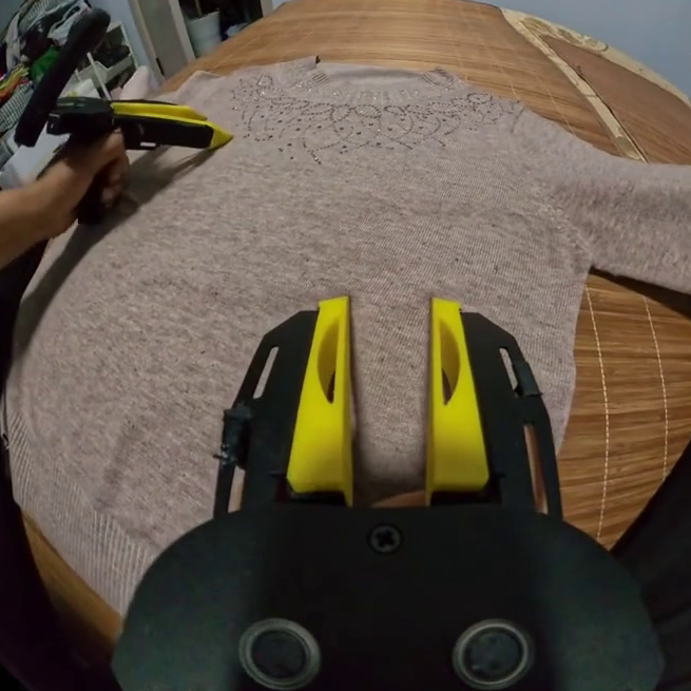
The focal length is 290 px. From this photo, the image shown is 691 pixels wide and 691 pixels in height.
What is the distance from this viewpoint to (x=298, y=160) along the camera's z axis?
9.76 inches

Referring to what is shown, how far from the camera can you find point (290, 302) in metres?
0.198

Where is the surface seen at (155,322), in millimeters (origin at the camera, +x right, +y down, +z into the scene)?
(-149, -15, 206)

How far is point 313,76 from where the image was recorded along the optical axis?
0.316 metres

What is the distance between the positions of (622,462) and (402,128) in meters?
0.361

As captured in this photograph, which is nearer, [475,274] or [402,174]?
[475,274]

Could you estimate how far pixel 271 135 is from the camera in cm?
26.9

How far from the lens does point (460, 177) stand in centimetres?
22.0

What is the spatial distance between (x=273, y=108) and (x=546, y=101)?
39.0 cm

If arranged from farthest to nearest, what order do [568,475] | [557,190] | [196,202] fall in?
[196,202], [557,190], [568,475]

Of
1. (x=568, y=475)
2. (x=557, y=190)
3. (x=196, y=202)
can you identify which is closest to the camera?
(x=568, y=475)

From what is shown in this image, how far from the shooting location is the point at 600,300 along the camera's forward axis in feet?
0.562

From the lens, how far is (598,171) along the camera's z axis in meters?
0.177

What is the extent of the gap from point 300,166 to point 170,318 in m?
0.175

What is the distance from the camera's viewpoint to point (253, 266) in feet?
0.696

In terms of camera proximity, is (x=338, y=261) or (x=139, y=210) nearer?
(x=338, y=261)

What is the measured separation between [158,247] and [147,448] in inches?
6.67

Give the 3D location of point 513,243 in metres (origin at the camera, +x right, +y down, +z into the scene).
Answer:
(0.128, -0.078, 0.194)

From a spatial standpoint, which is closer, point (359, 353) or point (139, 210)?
point (359, 353)

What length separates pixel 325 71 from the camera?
1.059ft

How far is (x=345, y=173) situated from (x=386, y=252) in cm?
9.6

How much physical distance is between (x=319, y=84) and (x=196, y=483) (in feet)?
1.501

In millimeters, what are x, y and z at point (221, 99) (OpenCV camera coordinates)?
(-196, -342, 317)
